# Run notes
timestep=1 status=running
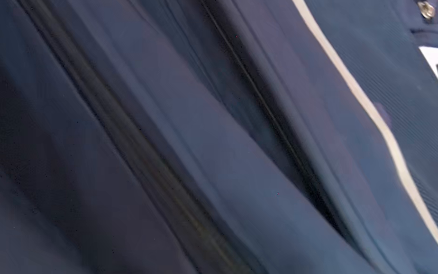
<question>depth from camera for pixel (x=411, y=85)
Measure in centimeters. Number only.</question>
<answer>15.6</answer>
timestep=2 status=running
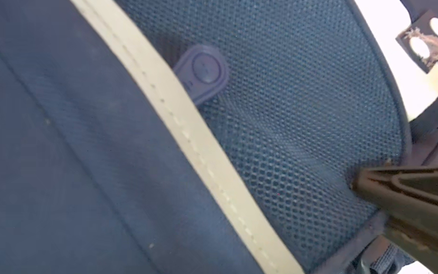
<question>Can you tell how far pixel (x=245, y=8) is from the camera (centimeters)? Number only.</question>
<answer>12.2</answer>
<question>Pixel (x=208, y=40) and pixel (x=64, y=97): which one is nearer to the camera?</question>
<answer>pixel (x=64, y=97)</answer>
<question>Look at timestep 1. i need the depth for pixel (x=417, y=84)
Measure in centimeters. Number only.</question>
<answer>15.8</answer>
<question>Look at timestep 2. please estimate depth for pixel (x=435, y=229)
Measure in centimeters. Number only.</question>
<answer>9.6</answer>
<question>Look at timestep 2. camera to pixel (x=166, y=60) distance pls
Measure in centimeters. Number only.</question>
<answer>9.8</answer>
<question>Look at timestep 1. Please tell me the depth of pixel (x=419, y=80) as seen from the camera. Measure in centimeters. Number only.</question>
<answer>15.9</answer>
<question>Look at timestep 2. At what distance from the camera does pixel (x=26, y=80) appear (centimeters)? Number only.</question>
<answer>8.0</answer>
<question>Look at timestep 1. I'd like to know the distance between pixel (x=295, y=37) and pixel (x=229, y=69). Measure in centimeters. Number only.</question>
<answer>2.8</answer>
